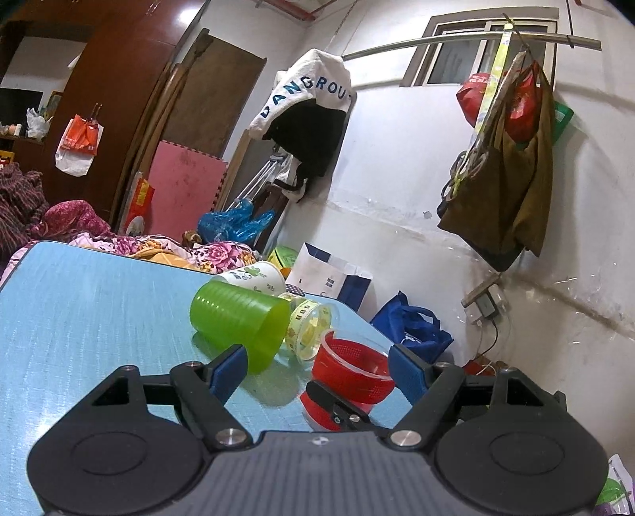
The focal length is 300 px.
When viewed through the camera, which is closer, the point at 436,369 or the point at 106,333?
the point at 436,369

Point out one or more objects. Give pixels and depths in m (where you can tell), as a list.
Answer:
- white paper cup [254, 278]: 0.345 m
- clear patterned cup [313, 329]
- green cup [242, 322]: 0.244 m

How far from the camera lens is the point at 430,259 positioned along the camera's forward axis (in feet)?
3.092

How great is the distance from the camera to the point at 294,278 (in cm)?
108.8

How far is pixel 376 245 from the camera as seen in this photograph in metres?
1.148

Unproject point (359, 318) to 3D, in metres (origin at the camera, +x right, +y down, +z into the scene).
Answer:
(0.083, 0.073, 0.584)

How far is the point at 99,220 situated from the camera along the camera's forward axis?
97.6 cm

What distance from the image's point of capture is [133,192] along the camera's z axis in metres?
2.047

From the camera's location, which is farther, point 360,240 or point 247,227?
point 247,227

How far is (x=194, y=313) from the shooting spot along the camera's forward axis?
264mm

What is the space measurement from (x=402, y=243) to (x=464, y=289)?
1.006 ft

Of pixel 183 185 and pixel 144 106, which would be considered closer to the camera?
pixel 144 106

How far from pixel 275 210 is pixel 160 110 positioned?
159.5 centimetres

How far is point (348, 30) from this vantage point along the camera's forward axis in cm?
168.7

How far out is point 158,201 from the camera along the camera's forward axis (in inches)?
94.68

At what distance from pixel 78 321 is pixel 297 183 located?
4.636 feet

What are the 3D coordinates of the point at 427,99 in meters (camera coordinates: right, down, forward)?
(0.481, -0.795, 1.048)

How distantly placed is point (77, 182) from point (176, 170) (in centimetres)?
99.0
